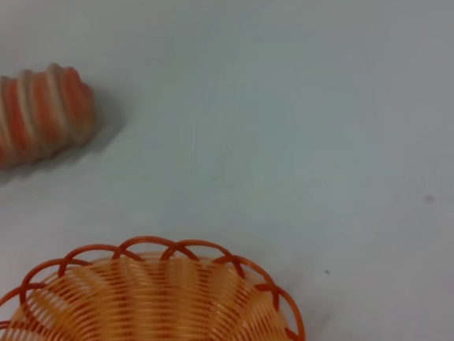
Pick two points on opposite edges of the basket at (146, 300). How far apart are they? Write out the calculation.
True size ≈ 17.2 cm
Edges: (6, 294), (288, 294)
Apparent size = 288 − 6 = 282 px
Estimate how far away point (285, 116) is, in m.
0.334
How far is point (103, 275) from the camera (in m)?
0.265
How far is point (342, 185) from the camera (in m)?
0.308
